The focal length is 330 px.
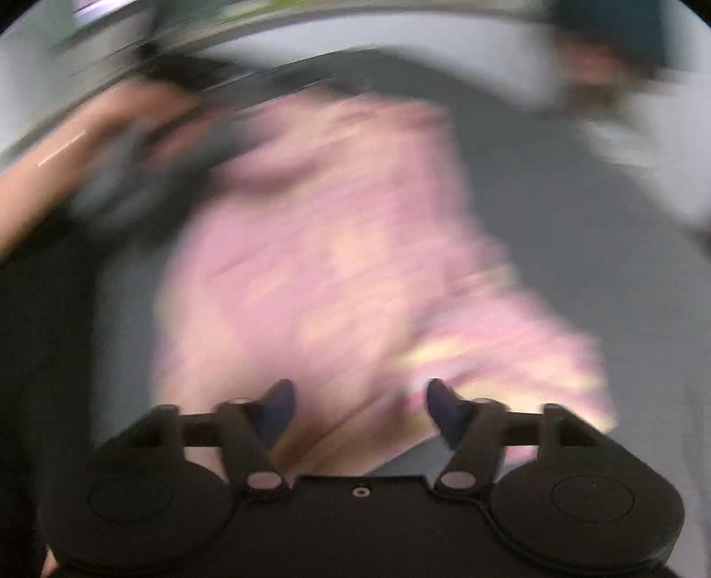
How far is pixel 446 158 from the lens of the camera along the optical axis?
13.44 inches

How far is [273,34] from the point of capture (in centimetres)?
52.5

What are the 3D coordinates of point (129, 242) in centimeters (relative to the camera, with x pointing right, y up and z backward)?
(-25.9, 7.3, -29.8)

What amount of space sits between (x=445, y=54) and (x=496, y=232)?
863 millimetres

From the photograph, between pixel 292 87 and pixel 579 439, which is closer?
pixel 579 439

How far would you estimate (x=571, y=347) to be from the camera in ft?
0.731

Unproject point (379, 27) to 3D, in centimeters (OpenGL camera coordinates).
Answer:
(4.4, 71.4, -61.8)

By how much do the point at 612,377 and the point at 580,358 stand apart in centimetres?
3.6

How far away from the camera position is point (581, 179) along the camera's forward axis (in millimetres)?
329

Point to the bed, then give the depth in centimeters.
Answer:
(556, 214), 29.7 centimeters

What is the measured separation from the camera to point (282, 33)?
1.754 ft

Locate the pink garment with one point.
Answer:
(338, 249)

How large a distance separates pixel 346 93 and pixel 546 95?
1.253 meters

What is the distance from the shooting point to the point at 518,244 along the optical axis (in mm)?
277

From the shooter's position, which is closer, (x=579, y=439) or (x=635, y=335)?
(x=579, y=439)

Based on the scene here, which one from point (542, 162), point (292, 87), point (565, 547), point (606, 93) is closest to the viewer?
point (565, 547)

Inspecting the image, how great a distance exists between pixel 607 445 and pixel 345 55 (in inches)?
30.02

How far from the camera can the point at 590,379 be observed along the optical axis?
0.683 feet

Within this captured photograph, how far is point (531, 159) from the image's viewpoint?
1.134ft
